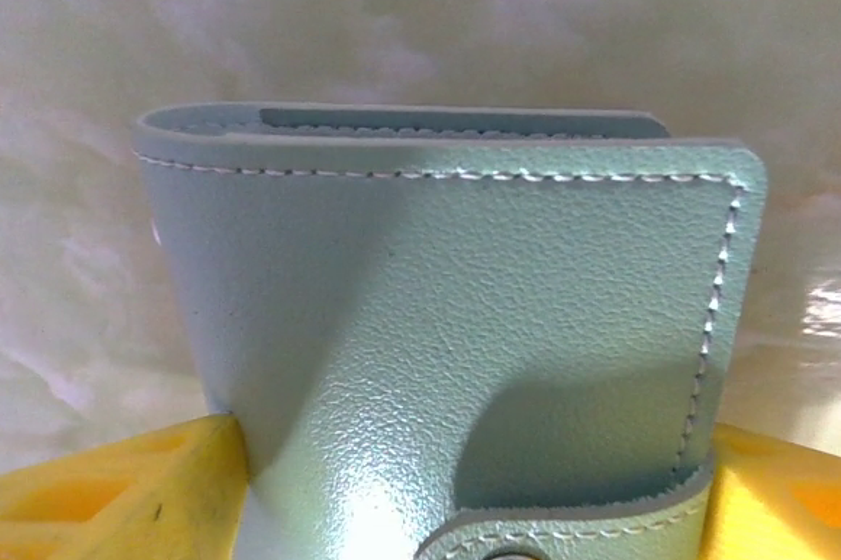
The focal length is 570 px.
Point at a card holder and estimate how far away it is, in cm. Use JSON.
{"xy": [447, 306], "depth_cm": 6.7}
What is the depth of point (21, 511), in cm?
6.6
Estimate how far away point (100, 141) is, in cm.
9.3
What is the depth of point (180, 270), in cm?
7.2
